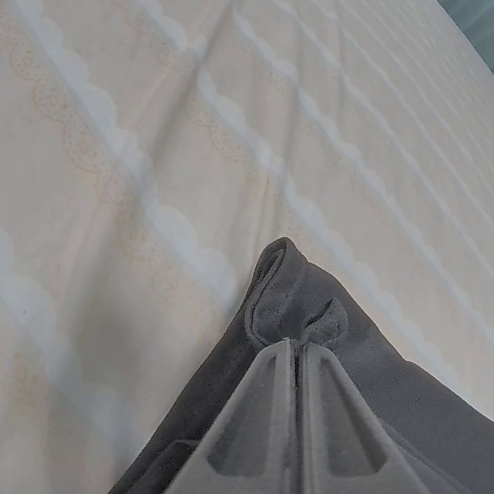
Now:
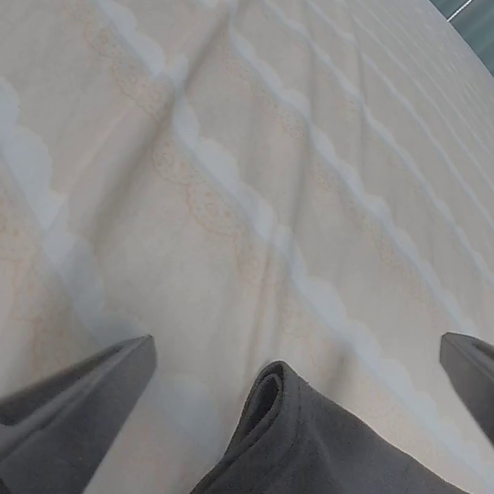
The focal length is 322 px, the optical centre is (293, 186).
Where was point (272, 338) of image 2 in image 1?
[271, 231]
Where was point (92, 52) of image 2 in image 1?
[133, 31]
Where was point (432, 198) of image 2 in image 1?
[401, 150]
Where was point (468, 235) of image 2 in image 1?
[432, 183]
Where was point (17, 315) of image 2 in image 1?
[101, 205]
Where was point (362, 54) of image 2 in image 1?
[343, 30]
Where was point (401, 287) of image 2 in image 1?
[370, 212]
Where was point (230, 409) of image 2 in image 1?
[244, 277]
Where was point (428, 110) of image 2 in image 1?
[402, 79]
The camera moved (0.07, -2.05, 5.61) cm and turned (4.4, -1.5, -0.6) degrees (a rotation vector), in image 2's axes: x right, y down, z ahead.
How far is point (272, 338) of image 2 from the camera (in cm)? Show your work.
Same point in image 1: (271, 231)
Lens distortion: too large to triangulate
Estimated depth ≈ 12.0 cm
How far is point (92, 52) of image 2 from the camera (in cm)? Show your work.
Same point in image 1: (133, 31)
Lens distortion: too large to triangulate
Estimated depth ≈ 12.9 cm
